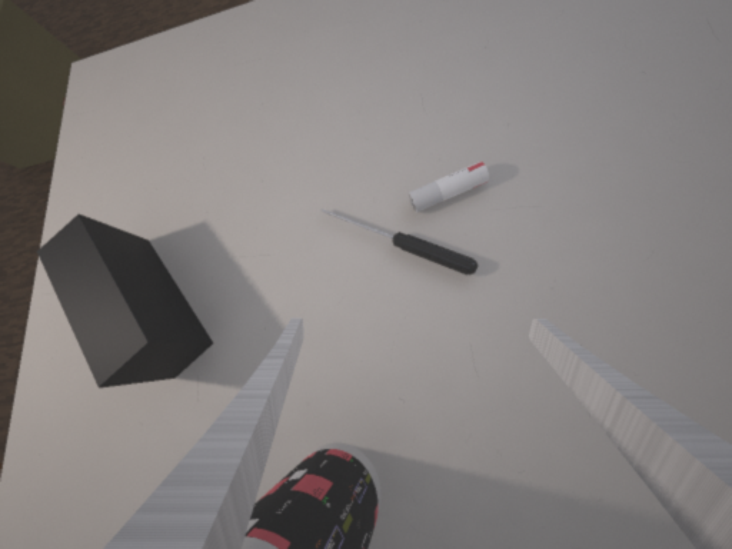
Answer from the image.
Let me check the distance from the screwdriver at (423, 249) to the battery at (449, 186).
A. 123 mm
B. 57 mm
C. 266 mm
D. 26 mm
B. 57 mm
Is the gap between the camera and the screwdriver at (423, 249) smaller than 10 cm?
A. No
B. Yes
A. No
